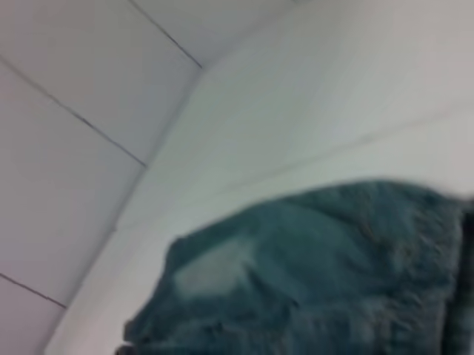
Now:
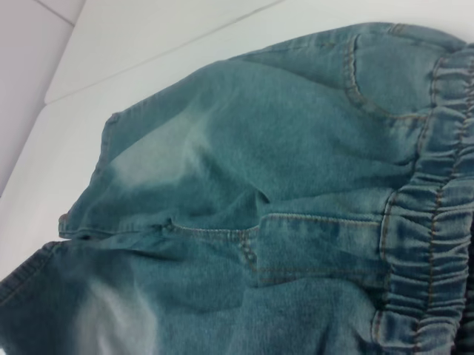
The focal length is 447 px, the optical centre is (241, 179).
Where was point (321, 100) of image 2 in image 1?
[340, 232]
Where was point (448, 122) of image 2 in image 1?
[427, 251]
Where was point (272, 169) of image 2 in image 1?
[302, 282]
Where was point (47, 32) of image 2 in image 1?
[125, 171]
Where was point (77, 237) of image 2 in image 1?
[139, 340]
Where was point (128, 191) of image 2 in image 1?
[185, 300]
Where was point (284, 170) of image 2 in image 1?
[311, 283]
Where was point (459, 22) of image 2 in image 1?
[438, 183]
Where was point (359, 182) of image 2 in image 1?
[366, 292]
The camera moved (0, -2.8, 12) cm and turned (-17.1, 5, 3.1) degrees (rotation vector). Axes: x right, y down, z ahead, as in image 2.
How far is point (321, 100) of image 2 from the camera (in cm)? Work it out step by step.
Match in image 1: (340, 232)
Lens distortion: small
Corrected for the turn = (340, 232) rotated by (17.1, -5, -3.1) degrees = (299, 93)
Disparity in x = 299 - 321 = -22 px
Pixels from centre = 299 - 241 = 58 px
Depth = (focal length * move right - pixels from centre * move ahead) / disparity = (447 * 0 - 58 * 12) / (-22) = (0 - 696) / (-22) = -696 / (-22) = 31.6 cm
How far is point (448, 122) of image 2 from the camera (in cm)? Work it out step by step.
Match in image 1: (427, 251)
Lens distortion: small
Corrected for the turn = (427, 251) rotated by (17.1, -5, -3.1) degrees = (382, 108)
Disparity in x = 382 - 448 = -66 px
Pixels from centre = 382 - 241 = 141 px
Depth = (focal length * move right - pixels from centre * move ahead) / disparity = (447 * 0 - 141 * 12) / (-66) = (0 - 1692) / (-66) = -1692 / (-66) = 25.6 cm
